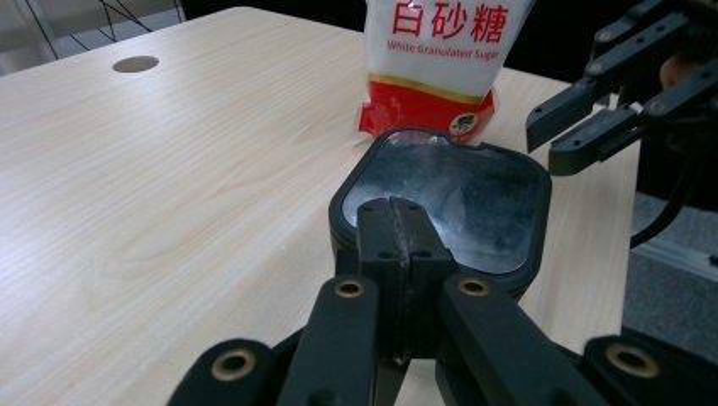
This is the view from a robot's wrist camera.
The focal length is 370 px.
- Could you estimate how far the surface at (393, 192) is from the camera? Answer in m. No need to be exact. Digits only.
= 0.13
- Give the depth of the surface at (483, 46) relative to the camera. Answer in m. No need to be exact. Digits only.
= 0.24
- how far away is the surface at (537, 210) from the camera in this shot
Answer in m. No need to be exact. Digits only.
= 0.12
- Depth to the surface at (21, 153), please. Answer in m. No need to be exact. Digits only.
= 0.28
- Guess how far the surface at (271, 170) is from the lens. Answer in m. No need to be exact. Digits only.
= 0.28
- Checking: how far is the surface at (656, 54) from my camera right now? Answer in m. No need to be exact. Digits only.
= 0.19
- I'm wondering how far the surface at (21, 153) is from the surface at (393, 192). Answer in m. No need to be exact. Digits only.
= 0.32
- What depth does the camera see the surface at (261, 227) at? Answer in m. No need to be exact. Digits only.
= 0.24
